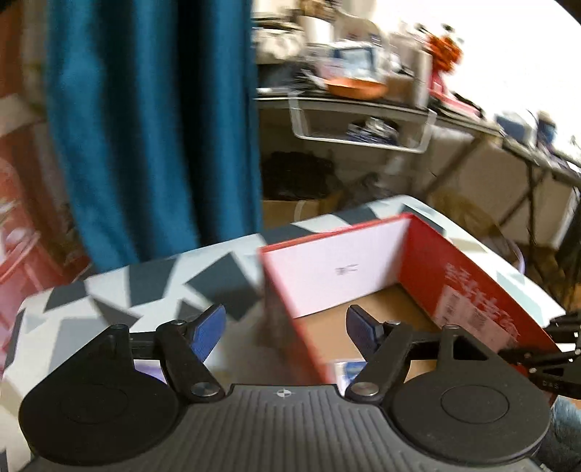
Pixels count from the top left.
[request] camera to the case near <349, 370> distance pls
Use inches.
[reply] 10.5 in
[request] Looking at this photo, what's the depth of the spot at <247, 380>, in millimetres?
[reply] 288 mm
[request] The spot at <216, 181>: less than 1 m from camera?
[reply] yep
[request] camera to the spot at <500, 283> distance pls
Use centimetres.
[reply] 40.6 cm
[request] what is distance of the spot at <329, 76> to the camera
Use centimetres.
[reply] 68.0 cm
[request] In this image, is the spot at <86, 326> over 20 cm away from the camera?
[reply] yep
